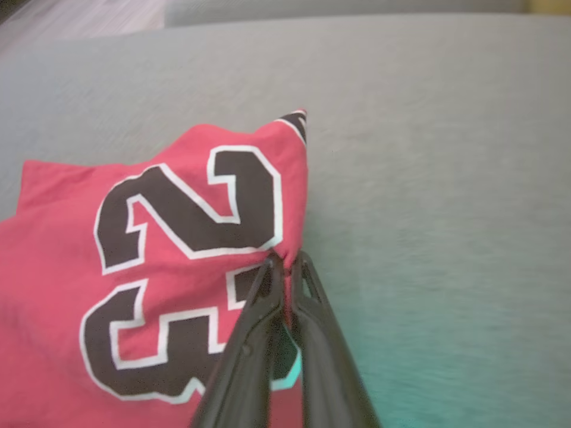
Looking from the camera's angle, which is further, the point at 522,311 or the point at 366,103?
the point at 366,103

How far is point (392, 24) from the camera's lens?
0.856 ft

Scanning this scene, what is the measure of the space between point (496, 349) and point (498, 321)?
1.1 centimetres

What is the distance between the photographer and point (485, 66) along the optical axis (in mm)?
204

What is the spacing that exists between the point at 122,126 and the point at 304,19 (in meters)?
0.195

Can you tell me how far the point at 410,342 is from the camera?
4.72 inches

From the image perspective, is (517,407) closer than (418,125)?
Yes

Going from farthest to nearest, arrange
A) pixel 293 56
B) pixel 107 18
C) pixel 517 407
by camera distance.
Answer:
pixel 107 18
pixel 293 56
pixel 517 407

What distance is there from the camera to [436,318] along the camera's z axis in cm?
12.3

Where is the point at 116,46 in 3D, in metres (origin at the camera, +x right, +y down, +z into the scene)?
(-0.189, -0.188, 0.336)

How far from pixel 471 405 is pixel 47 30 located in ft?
7.037

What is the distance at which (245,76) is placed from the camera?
24.1cm

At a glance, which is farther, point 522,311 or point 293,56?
point 293,56

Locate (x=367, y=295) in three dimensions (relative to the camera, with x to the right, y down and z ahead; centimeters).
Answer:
(3.8, 3.7, 13.2)

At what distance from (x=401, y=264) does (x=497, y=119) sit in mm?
111

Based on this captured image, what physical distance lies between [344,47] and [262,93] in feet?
0.268

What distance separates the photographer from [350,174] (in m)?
0.168

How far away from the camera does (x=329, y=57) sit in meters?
0.240

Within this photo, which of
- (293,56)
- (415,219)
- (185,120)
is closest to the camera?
(415,219)

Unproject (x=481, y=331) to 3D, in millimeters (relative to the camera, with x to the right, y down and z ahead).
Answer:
(82, 49, 118)

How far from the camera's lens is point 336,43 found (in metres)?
0.252

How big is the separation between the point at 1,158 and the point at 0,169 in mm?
17

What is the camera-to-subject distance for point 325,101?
206 millimetres
